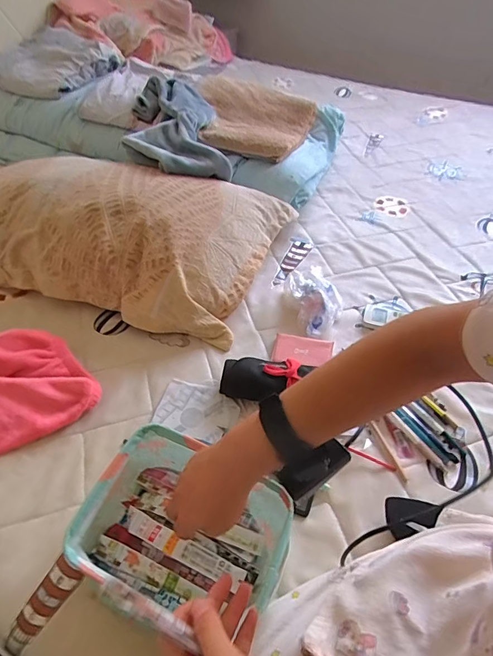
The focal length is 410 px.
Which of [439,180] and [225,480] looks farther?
[439,180]

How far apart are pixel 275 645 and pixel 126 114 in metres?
1.102

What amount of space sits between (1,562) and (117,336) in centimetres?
36.6

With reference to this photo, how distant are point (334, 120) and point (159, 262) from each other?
77.7 centimetres

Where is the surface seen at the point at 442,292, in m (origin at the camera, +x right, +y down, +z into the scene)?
(0.401, -0.074, 0.830)

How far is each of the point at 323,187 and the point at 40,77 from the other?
83.7cm

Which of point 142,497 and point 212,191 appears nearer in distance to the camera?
point 142,497

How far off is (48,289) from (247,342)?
39.1 cm

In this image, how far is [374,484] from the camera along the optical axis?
0.564 metres

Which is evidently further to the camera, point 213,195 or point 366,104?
point 366,104

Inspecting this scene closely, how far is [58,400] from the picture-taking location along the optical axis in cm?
60.9

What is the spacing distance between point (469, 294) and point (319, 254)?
319 mm

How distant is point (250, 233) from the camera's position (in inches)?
32.25

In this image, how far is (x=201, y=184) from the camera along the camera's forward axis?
815mm

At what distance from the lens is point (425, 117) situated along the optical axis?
1.444m

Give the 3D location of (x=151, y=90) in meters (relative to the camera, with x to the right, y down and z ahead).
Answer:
(-0.238, -0.598, 1.022)

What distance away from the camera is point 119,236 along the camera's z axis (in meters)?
0.715

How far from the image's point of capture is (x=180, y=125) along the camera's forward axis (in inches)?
34.57

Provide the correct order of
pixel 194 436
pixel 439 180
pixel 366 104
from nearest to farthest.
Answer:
pixel 194 436
pixel 439 180
pixel 366 104

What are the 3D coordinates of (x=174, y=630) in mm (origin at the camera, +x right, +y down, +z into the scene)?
(-49, 208, 278)

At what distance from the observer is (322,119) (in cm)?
113.5

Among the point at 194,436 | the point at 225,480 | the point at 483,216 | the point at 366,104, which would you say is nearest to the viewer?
the point at 225,480

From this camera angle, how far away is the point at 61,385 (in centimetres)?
61.8
